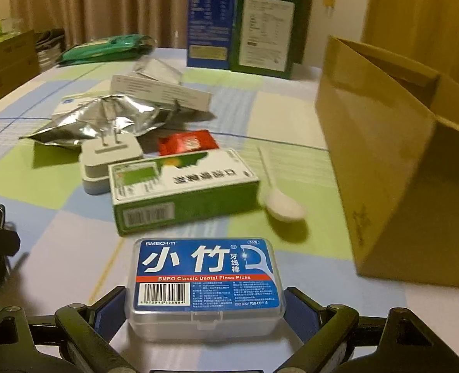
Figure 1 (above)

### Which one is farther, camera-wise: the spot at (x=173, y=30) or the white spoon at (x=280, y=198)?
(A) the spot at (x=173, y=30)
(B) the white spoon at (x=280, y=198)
A

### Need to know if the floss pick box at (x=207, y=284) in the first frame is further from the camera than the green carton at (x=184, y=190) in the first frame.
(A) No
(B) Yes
A

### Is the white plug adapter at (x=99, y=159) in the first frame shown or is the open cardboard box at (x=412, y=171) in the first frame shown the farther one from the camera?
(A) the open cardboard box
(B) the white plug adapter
B

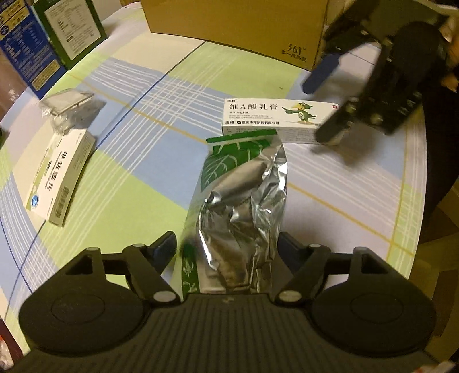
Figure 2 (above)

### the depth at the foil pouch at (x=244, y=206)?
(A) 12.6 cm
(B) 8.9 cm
A

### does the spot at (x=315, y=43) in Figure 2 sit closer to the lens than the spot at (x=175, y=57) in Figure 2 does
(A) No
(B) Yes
B

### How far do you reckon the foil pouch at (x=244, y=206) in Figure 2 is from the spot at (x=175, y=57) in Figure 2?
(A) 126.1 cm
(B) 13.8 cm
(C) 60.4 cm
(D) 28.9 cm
D

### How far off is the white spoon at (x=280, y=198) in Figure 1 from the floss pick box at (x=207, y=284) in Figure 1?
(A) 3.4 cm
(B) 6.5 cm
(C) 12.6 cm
C

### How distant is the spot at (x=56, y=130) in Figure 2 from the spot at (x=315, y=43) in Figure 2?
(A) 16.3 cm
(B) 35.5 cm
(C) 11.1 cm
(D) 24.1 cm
B

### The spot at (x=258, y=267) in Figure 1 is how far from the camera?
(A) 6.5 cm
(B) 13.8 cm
B

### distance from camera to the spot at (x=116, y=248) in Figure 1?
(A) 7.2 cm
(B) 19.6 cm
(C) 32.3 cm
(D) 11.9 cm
B

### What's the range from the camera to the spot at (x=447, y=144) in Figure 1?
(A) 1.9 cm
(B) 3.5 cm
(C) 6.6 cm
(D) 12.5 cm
D

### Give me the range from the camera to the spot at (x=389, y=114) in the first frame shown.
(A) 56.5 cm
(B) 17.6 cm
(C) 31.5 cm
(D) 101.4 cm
B

